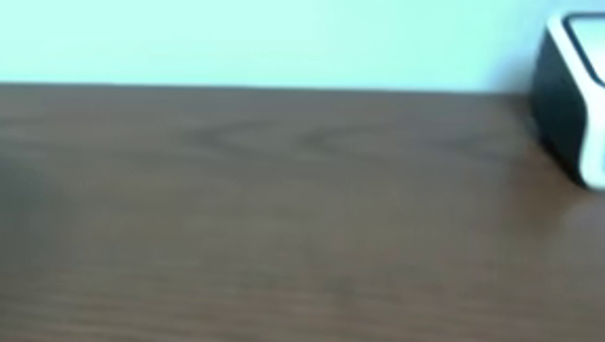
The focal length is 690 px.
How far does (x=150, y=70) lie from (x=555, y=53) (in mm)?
306

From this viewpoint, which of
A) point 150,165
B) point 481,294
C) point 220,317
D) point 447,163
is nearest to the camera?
point 220,317

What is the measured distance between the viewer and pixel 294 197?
0.454 meters

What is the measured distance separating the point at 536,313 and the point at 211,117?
28.0 centimetres

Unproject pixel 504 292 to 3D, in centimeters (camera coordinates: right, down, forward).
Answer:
(10.8, 6.7, 39.2)

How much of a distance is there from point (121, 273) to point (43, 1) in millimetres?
278

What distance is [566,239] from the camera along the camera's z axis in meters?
0.446

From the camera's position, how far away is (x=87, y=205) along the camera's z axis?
42.1 cm

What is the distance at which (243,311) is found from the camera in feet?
1.159

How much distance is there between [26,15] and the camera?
0.539 m

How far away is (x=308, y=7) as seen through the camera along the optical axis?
569mm

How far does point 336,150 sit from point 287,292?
0.168m

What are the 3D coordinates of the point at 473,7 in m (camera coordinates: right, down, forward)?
(0.133, -0.130, 0.589)

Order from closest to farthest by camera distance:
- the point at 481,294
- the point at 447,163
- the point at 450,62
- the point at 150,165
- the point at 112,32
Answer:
the point at 481,294 → the point at 150,165 → the point at 447,163 → the point at 112,32 → the point at 450,62

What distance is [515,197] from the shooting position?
483mm

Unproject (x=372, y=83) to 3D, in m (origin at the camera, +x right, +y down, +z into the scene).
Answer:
(0.056, -0.074, 0.609)

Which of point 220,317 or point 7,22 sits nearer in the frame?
point 220,317

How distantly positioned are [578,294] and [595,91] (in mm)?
139

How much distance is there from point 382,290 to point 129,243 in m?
0.146

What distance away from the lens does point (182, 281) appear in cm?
36.8

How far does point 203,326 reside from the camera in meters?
0.340

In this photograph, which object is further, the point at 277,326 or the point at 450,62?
the point at 450,62

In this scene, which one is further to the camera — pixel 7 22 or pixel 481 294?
pixel 7 22
